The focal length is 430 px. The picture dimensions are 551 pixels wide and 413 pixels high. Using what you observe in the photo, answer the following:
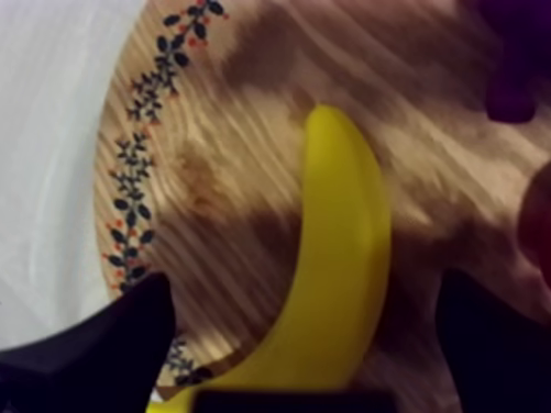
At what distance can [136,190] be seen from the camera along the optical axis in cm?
17.1

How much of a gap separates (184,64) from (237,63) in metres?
0.022

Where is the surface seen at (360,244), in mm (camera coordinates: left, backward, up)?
(-24, -122, -11)

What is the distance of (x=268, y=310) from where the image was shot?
166 mm

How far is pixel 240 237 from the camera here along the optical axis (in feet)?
0.545

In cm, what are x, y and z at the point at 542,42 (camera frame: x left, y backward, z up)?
(-7.3, -9.6, 4.7)

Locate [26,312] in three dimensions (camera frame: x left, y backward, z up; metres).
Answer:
(0.147, -0.215, -0.061)

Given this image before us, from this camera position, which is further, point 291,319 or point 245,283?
point 245,283

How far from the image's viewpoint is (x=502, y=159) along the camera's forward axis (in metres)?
0.136

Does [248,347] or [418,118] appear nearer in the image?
[418,118]

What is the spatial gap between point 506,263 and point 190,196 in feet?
0.405

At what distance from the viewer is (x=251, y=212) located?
0.164m

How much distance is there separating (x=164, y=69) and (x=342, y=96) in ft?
0.237

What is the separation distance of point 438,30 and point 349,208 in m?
0.077

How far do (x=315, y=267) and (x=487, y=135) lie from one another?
0.078 m

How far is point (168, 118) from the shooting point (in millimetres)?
166

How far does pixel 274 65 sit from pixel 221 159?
42 mm

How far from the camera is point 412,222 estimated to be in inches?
5.84

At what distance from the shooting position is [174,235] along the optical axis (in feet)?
0.557

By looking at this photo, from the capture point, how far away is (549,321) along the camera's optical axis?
0.134m

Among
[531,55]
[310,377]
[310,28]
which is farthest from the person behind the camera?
[310,28]

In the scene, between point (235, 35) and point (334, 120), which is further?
point (235, 35)

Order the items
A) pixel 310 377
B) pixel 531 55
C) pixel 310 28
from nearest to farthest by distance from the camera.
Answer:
1. pixel 531 55
2. pixel 310 377
3. pixel 310 28
